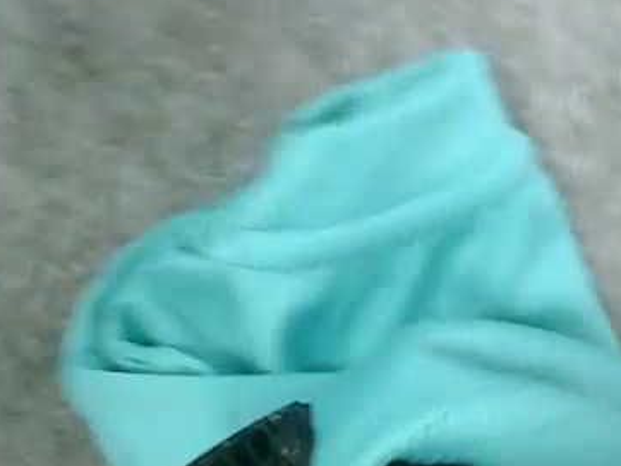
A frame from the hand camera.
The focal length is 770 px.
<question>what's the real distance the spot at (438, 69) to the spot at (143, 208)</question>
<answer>72 millimetres</answer>
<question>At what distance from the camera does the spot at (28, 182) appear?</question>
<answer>177 millimetres</answer>
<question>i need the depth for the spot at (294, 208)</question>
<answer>158 millimetres</answer>
